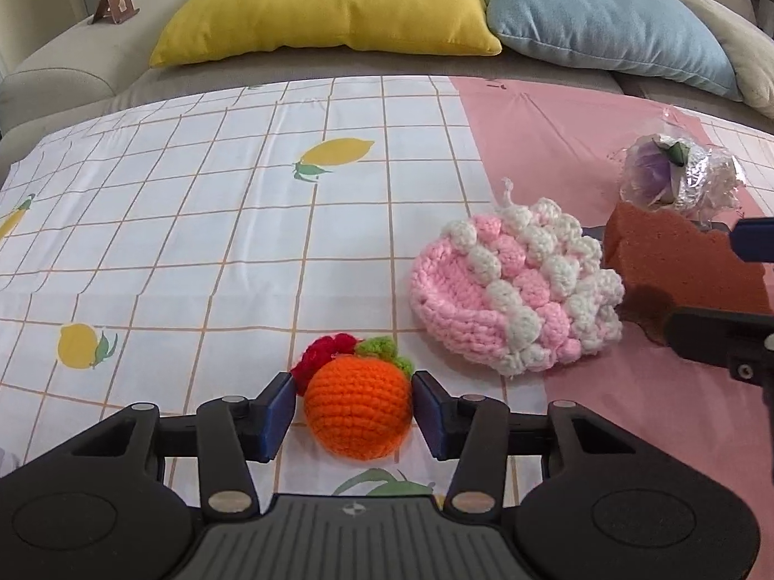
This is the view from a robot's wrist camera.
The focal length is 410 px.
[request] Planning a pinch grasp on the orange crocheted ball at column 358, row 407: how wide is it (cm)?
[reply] Around 3.8 cm.
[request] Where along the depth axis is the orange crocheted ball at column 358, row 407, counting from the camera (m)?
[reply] Around 0.132 m.
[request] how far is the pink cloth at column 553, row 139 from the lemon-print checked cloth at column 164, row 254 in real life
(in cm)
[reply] Around 31.3 cm.
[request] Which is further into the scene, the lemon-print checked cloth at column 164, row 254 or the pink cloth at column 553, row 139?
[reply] The pink cloth.
